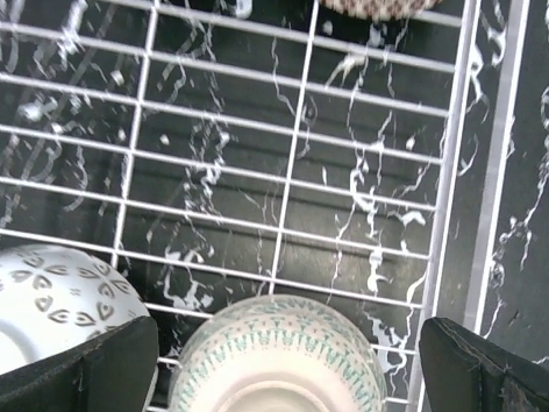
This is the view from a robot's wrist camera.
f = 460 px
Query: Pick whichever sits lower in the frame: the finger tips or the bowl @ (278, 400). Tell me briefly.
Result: The bowl @ (278, 400) is lower in the frame.
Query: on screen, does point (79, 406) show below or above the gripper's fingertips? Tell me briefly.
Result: Point (79, 406) appears below the gripper's fingertips in the image.
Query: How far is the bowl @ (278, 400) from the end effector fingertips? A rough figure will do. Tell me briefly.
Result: I'd put it at 5 cm.
